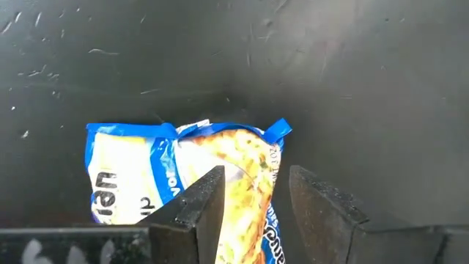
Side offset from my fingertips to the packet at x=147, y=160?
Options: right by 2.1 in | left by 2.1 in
left by 2.1 in
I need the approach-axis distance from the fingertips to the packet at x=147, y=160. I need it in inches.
0.4 in
